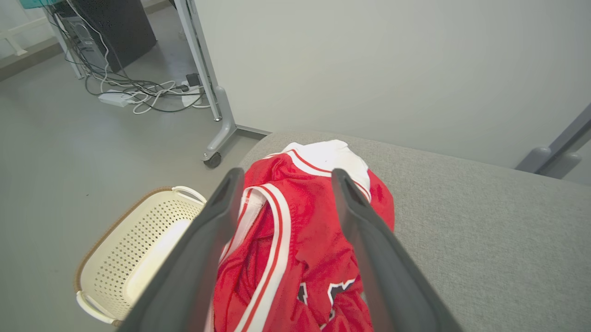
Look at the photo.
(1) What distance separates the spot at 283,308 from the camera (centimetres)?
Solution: 16.4 centimeters.
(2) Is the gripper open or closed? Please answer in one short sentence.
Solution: The gripper is open.
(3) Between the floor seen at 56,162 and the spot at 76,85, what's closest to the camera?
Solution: The floor seen at 56,162.
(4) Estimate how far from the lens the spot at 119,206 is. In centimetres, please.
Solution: 82.8 centimeters.
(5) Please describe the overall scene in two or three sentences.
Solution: A red garment with white trim lies crumpled on a grey surface beneath the gripper's two fingers. A cream perforated basket is to its left, and a plain pale panel stands behind the surface. Tangled cables lie on the grey floor in the upper left, close to a dark box-shaped object.
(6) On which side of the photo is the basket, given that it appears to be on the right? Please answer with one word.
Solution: Left
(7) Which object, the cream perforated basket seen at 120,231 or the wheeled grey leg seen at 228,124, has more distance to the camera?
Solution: The wheeled grey leg.
